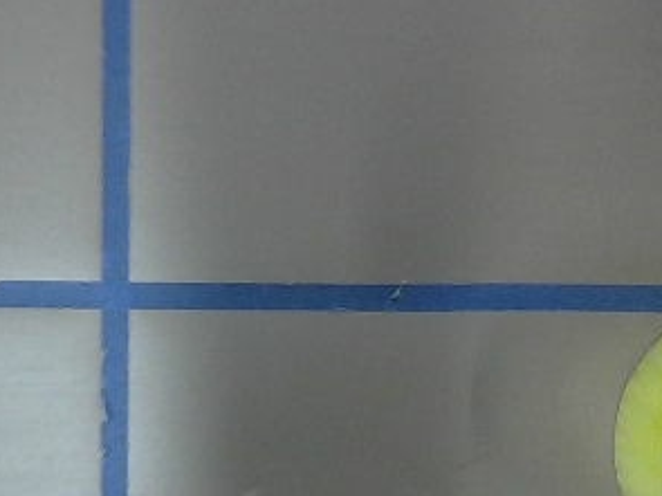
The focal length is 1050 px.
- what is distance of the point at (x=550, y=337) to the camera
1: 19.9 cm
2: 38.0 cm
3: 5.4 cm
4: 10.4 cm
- 2
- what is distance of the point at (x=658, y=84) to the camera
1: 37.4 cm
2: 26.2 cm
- 1
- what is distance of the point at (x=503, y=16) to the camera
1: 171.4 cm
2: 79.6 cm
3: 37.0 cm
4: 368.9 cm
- 3
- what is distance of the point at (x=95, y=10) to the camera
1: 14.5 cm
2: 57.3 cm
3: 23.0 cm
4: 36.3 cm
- 4
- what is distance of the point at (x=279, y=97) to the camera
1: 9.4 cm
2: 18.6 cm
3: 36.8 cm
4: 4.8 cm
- 3
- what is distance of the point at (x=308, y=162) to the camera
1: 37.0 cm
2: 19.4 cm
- 1
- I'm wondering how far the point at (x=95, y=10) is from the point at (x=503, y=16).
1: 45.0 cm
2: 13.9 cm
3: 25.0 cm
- 2
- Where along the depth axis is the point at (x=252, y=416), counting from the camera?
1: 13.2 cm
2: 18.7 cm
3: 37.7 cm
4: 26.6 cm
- 3
